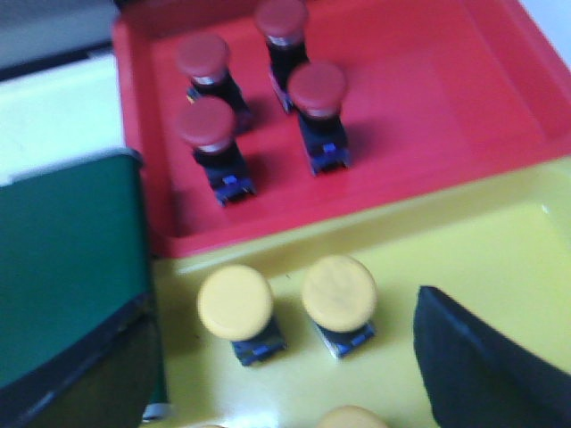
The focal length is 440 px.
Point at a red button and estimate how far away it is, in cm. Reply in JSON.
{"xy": [202, 53], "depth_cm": 30.2}
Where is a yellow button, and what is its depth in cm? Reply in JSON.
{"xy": [340, 289], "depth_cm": 21.9}
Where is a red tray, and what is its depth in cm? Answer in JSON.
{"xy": [459, 98], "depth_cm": 36.0}
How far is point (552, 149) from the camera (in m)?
0.294
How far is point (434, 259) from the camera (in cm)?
30.2
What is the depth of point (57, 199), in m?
0.272
